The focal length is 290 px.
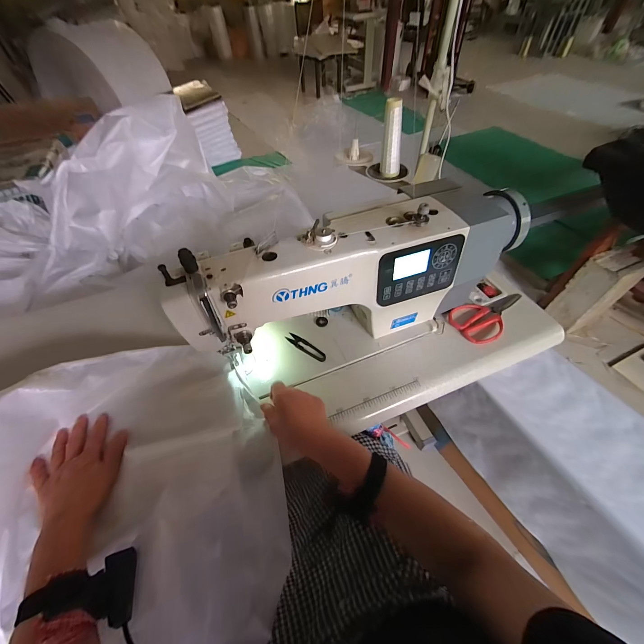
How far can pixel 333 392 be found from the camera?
1.745ft

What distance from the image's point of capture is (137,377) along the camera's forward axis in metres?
0.531

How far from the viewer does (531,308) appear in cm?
62.0

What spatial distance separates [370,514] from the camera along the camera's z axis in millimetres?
376

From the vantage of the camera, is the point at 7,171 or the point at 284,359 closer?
the point at 284,359

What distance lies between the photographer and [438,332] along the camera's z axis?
606 millimetres

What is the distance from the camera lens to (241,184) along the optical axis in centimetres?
150.1

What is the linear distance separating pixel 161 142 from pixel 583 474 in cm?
157.2

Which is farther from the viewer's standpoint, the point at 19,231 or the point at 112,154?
the point at 19,231

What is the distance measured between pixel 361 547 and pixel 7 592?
0.484 metres

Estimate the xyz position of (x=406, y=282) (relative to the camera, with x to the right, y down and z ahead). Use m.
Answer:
(0.138, -0.066, 0.479)

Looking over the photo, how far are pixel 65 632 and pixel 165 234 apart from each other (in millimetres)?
1004

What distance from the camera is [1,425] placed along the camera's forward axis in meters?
0.402

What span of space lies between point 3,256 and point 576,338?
2447mm

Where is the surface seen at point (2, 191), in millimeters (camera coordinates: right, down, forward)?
(-1582, -645, 1445)

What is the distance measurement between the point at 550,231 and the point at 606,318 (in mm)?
537

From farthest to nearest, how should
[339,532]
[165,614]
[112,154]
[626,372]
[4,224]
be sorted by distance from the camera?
1. [626,372]
2. [4,224]
3. [112,154]
4. [339,532]
5. [165,614]

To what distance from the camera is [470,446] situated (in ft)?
2.986

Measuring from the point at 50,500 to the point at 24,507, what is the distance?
0.198 ft

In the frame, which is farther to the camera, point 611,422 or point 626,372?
point 626,372

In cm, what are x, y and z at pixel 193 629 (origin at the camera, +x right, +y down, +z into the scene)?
(-16.9, 40.3, 38.2)

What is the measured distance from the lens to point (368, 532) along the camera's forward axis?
51.0 cm

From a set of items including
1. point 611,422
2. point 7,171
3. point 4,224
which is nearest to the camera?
point 611,422
